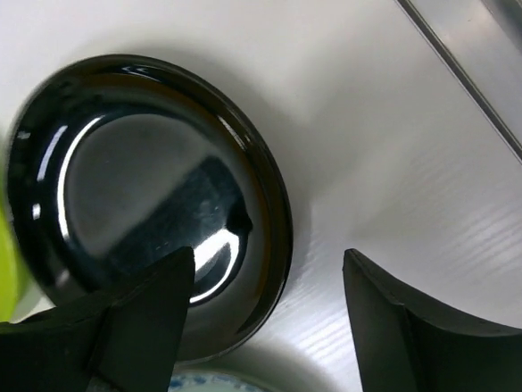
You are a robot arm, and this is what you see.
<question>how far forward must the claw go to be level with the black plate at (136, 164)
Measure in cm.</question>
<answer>Roughly 4.5 centimetres.</answer>
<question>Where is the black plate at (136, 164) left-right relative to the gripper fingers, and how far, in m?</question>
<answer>Something like 0.065 metres to the left.</answer>
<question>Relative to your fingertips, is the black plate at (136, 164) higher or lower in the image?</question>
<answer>The black plate at (136, 164) is higher in the image.</answer>
